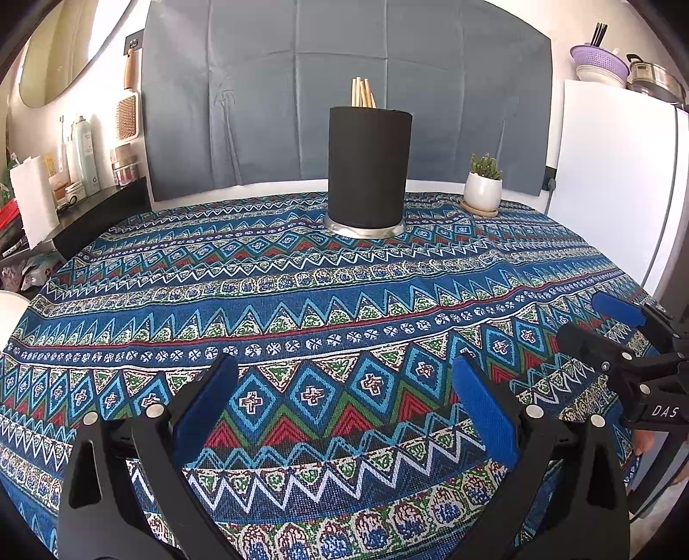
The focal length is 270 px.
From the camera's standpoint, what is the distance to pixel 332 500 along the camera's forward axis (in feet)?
0.307

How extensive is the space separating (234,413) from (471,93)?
0.779m

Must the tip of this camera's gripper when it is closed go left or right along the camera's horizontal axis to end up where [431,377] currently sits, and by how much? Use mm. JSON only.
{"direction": "right", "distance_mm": 57}

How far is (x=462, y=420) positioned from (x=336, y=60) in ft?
2.108

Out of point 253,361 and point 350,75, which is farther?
point 350,75

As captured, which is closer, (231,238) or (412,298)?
(412,298)

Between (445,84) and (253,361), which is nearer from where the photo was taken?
(253,361)

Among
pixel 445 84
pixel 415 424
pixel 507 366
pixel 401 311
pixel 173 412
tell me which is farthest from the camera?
pixel 445 84

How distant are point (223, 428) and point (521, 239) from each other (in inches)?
18.27

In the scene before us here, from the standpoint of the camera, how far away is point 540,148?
0.606 metres

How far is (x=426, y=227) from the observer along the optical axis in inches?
14.61

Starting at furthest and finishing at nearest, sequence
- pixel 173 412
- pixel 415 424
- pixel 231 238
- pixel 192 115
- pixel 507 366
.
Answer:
1. pixel 192 115
2. pixel 231 238
3. pixel 507 366
4. pixel 415 424
5. pixel 173 412

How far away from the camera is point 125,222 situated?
1.305 feet

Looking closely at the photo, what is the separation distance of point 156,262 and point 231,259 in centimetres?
10.5

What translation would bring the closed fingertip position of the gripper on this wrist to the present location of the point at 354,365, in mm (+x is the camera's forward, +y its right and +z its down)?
(37, 7, 20)

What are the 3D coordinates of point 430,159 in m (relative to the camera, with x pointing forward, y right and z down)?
(0.595, 0.219, -0.307)

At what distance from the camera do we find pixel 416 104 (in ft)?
1.676

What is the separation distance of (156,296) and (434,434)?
10.24 inches

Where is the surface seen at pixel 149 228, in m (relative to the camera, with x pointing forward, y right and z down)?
(0.366, -0.338, -0.091)

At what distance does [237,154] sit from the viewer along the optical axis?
1.690 feet

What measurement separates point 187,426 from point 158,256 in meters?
0.301

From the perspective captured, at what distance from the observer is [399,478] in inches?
4.06

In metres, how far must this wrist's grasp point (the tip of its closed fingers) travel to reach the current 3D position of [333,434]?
0.048

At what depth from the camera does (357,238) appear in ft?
1.080

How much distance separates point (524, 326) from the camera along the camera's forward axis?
0.640 feet

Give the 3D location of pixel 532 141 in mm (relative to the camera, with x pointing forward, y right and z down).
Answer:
(588, 593, -439)

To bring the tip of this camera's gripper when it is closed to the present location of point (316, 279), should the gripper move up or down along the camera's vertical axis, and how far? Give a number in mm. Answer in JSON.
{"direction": "up", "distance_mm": 36}
